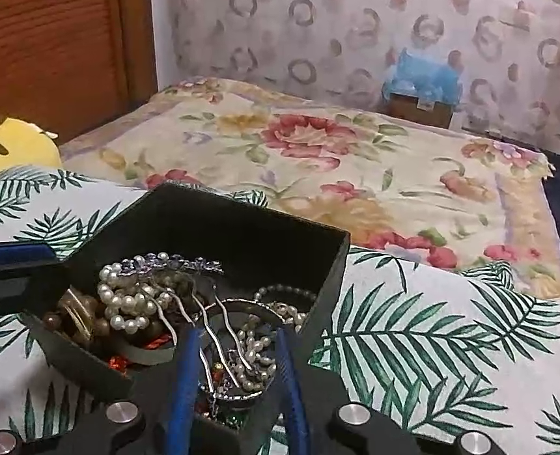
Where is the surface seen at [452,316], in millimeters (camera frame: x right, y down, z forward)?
(112, 56, 237)

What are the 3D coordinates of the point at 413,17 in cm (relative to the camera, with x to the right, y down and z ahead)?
(66.8, -101.2, 168.8)

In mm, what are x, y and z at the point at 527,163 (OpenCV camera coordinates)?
(791, -204, 1093)

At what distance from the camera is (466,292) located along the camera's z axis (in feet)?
0.822

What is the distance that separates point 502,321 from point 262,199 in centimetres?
61.2

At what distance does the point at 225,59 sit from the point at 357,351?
2.154m

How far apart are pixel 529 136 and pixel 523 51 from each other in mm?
429

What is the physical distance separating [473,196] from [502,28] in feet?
3.971

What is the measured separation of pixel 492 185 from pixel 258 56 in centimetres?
149.2

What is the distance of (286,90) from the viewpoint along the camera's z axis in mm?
2087

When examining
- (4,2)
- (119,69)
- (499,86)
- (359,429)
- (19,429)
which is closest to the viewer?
(359,429)

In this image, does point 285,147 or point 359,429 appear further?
point 285,147

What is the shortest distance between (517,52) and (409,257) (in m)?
1.539

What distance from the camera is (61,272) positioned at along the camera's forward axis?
0.151m

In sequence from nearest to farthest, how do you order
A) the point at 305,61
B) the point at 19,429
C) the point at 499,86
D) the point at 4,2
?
the point at 19,429 < the point at 4,2 < the point at 499,86 < the point at 305,61

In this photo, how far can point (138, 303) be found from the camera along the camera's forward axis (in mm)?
199

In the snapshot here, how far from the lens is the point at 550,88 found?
1.559 m

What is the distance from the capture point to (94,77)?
112.0cm

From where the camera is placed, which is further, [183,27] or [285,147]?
[183,27]

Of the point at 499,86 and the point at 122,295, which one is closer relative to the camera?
the point at 122,295

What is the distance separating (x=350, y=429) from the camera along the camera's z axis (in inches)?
2.93

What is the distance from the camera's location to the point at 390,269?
0.880 ft

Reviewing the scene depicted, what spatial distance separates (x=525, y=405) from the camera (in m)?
0.184
